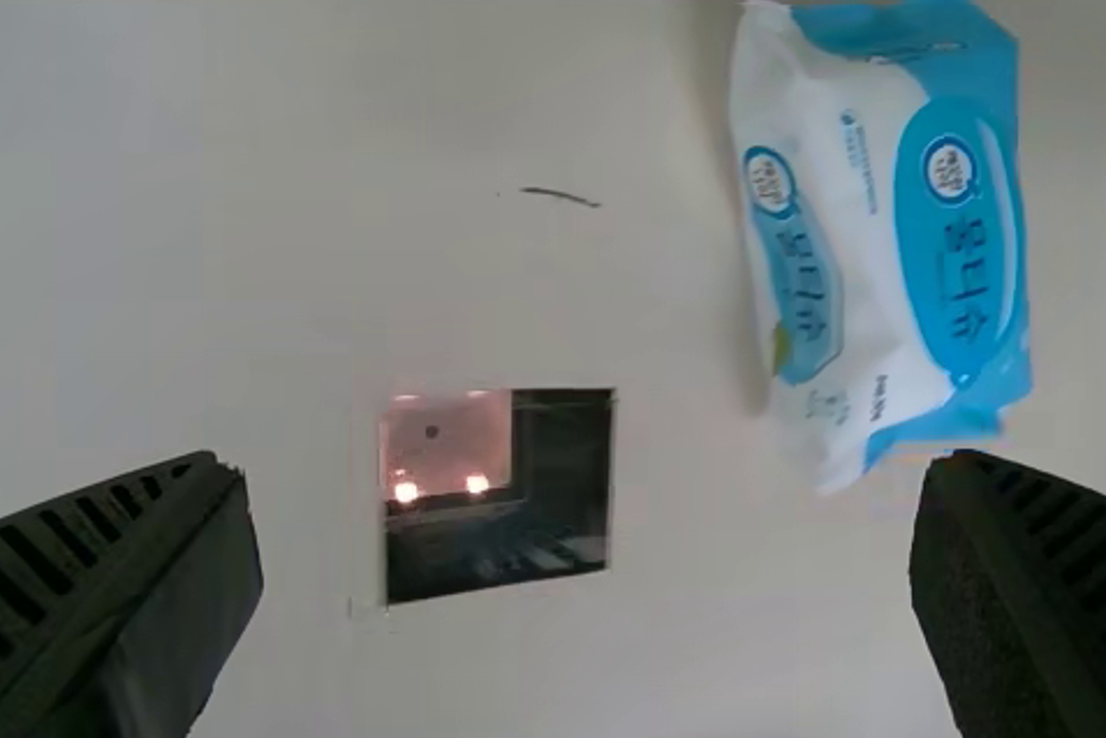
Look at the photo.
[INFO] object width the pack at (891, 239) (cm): 8.0
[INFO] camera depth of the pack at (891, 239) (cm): 24.4
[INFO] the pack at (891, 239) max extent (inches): 5.1
